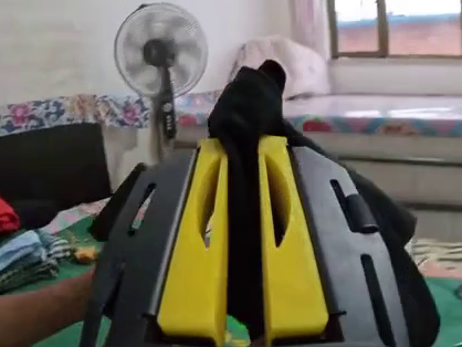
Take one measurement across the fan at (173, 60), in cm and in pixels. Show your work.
True size ≈ 43.8 cm
Endpoints: (132, 88), (204, 40)
Size in the image = √((204 − 132)² + (88 − 40)²) = 87 px
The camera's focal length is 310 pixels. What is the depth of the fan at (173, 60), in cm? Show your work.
Depth = focal length × true size / size in the image = 310 × 43.8 / 87 = 156.1 cm
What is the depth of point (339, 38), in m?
3.56
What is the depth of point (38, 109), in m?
1.28
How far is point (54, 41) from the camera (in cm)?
146.4
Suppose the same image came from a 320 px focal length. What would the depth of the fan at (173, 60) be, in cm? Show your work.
Depth = focal length × true size / size in the image = 320 × 43.8 / 87 = 161.1 cm
